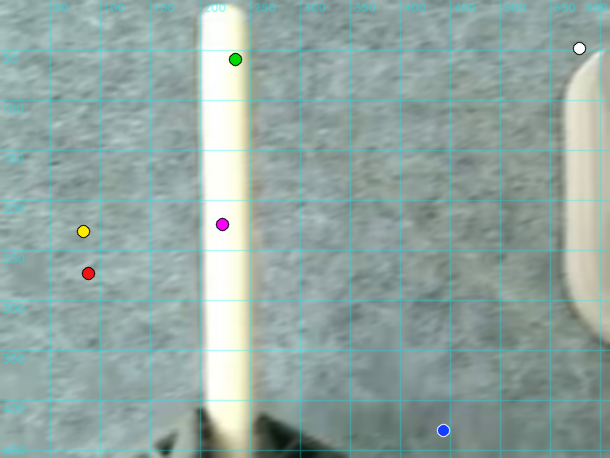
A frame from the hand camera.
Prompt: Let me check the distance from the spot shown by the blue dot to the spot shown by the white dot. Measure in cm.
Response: 9.4 centimetres.

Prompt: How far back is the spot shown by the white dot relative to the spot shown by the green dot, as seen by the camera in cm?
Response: 10.1 centimetres.

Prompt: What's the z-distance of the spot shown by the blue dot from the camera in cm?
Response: 18.3 centimetres.

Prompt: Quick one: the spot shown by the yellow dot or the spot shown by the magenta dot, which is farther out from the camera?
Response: The spot shown by the yellow dot.

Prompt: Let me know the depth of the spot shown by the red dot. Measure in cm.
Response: 20.2 centimetres.

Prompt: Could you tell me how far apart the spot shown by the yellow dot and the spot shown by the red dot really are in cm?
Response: 1.0 centimetres.

